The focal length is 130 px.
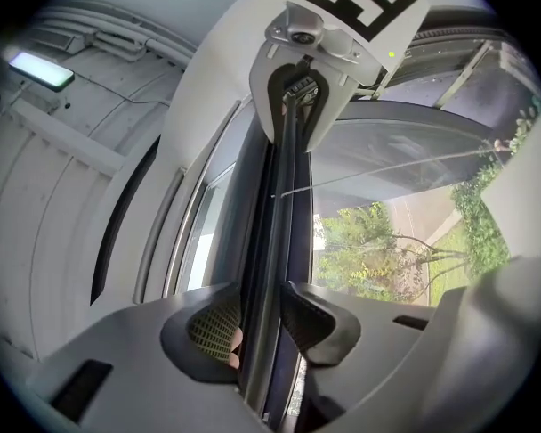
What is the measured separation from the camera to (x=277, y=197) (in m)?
0.157

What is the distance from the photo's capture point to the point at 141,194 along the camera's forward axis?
21.26 inches

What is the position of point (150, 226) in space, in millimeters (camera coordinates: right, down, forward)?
(-614, 54, 552)

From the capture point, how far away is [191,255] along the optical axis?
604 mm

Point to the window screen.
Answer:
[272, 247]

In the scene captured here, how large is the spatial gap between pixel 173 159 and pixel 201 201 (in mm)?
294

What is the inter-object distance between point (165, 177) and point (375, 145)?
94.1 centimetres

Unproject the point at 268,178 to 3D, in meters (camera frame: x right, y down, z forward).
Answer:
(-0.003, -0.049, 0.169)

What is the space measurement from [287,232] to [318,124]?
125mm

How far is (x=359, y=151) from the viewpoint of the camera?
24.6 cm

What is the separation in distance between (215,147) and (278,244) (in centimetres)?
23.0

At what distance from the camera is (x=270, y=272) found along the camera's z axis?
0.130 meters

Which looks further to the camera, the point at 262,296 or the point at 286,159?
the point at 286,159

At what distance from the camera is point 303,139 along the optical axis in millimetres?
141

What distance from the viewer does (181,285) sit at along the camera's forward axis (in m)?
0.552

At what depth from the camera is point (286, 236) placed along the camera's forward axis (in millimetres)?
152

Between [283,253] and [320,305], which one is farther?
[283,253]
